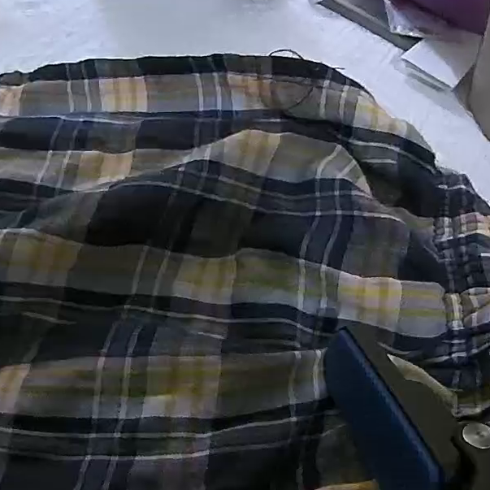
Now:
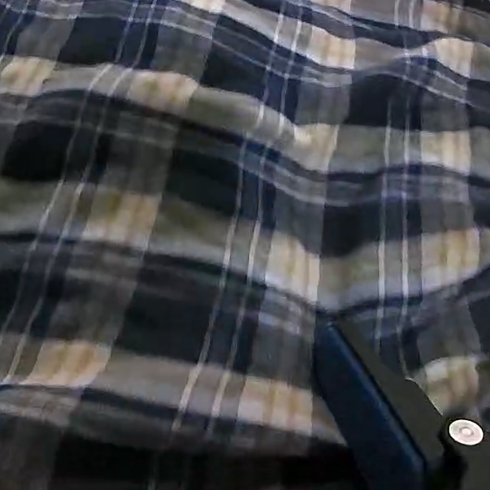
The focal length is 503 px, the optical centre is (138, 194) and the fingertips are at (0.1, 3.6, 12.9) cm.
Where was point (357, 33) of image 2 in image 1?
[138, 142]
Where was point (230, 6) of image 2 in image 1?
out of view
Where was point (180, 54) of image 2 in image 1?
out of view
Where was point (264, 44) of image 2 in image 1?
[24, 192]
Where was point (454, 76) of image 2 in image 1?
[246, 178]
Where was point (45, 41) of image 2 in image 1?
out of view
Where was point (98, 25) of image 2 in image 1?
out of view
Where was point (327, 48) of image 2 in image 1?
[99, 169]
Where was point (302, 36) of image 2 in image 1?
[71, 166]
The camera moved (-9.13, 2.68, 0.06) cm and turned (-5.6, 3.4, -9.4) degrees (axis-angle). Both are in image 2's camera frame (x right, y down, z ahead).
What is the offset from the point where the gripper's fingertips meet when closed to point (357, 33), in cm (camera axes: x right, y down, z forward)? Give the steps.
Same point in image 1: (138, 142)
Lens distortion: too large to triangulate
Depth by eye ≈ 15.9 cm
Right of the camera ≈ 7.7 cm
Down from the camera ≈ -5.7 cm
Offset = (right, down, depth) − fingertips = (7.7, -5.7, 15.9) − (0.1, 3.6, 12.9) = (7.6, -9.3, 3.0) cm
Between the fingers? no
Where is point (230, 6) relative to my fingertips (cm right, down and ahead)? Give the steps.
Same point in image 1: out of view, so can't triangulate
Depth by eye ≈ 15.7 cm
Right of the camera ≈ 3.1 cm
Down from the camera ≈ -6.2 cm
Offset = (right, down, depth) − fingertips = (3.1, -6.2, 15.7) − (0.1, 3.6, 12.9) = (3.0, -9.8, 2.8) cm
Between the fingers? no
